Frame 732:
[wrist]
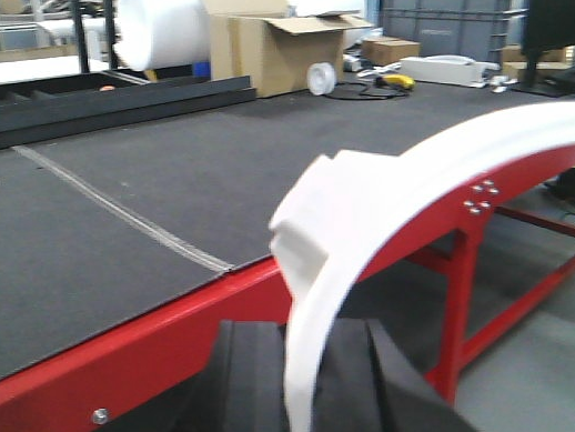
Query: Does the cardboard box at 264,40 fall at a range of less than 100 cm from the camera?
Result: no
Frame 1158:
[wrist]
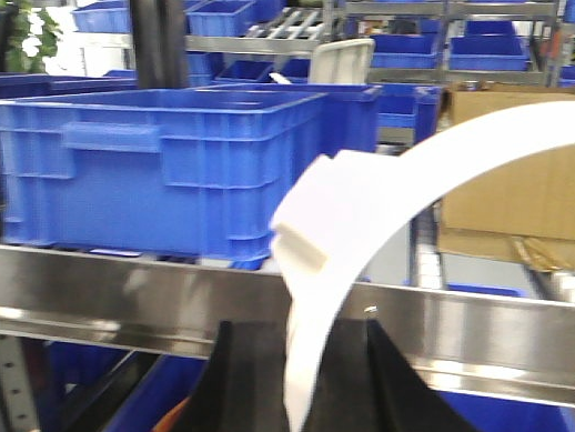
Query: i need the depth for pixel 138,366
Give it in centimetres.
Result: 127.1 cm
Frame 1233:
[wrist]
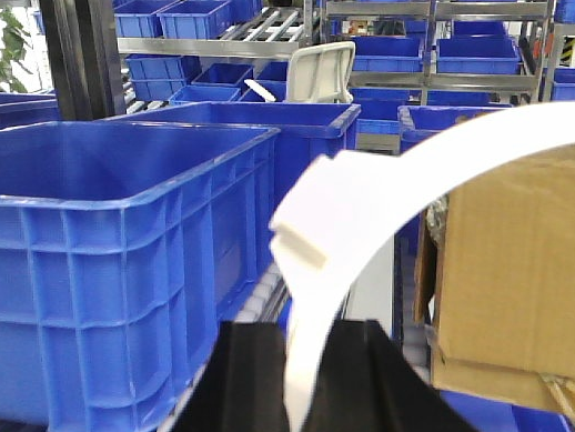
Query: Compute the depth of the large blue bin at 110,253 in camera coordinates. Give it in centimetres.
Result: 33.0 cm
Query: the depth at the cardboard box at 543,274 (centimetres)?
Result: 38.5 cm
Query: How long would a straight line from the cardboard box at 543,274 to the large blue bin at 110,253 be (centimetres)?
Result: 29.2 cm
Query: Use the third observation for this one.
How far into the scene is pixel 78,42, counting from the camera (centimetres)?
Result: 99.6 cm
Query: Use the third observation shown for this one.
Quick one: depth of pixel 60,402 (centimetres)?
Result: 36.7 cm
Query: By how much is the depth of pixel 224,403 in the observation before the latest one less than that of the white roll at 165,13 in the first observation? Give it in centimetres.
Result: 170.7 cm
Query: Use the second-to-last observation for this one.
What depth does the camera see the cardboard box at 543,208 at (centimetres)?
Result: 60.4 cm
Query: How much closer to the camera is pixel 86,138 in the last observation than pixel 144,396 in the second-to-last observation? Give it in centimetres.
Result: 28.5 cm
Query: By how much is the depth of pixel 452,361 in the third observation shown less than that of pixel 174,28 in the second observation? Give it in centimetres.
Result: 62.2 cm
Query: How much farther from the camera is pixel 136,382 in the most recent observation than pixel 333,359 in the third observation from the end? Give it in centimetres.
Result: 26.0 cm
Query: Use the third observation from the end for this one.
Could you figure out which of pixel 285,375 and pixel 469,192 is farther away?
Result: pixel 469,192
